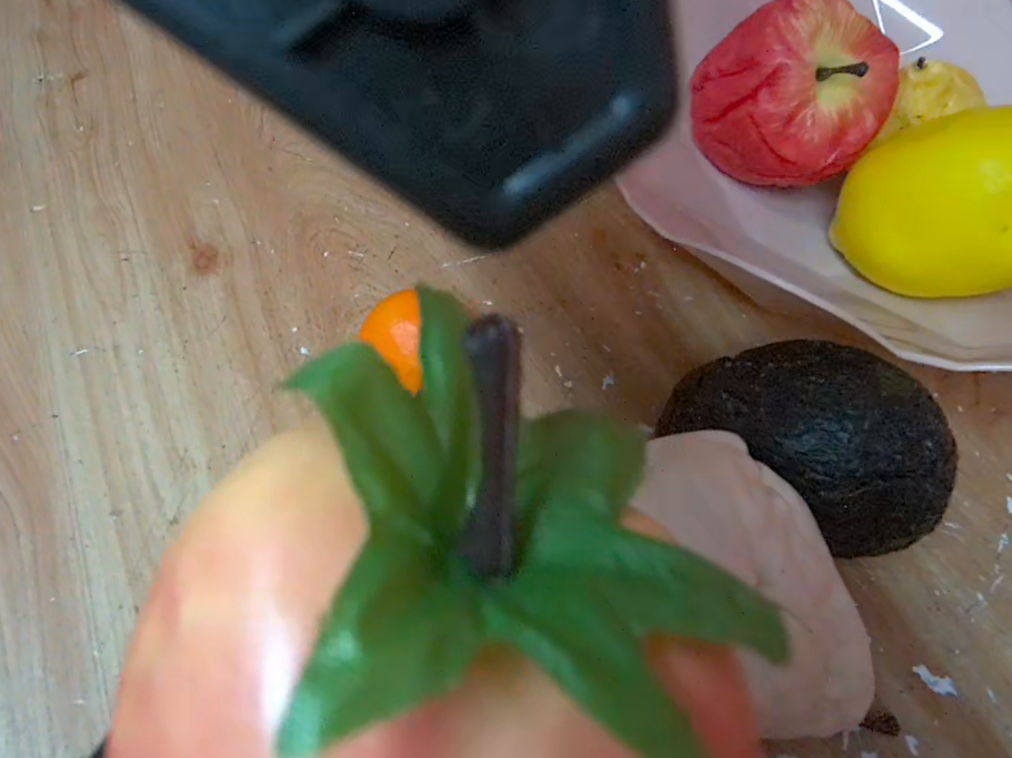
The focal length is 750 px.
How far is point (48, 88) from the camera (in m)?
0.36
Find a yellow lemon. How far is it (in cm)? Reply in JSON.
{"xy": [995, 192], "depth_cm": 24.9}
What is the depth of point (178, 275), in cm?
29.5
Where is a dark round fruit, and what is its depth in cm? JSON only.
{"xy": [833, 414], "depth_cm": 20.8}
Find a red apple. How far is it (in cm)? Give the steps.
Position in the image: (795, 86)
Opposite edges: (728, 34), (859, 155)
Span in the image = √((859 − 728)² + (155 − 34)²) = 178 px
True span ≈ 6.8 cm
Distance = focal length × true span / span in the image = 750 × 6.8 / 178 = 28.7 cm
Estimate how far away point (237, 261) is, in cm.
30.1
